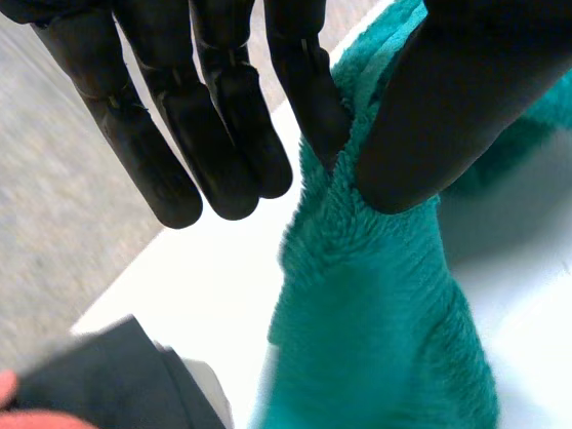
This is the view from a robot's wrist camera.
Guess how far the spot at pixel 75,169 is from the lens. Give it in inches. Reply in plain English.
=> The distance from the camera to the spot at pixel 75,169 comes out to 22.7 inches.
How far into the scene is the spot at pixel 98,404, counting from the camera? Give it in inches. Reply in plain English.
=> The photo places the spot at pixel 98,404 at a depth of 10.3 inches.
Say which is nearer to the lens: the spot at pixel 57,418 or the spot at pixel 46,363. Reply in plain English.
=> Of the spot at pixel 57,418 and the spot at pixel 46,363, nearest the camera position is the spot at pixel 57,418.
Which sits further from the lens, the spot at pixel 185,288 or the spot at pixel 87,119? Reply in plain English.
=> Given the spot at pixel 87,119 and the spot at pixel 185,288, the farther one from the lens is the spot at pixel 87,119.
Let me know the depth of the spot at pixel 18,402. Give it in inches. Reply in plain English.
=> The spot at pixel 18,402 has a depth from the camera of 11.0 inches.
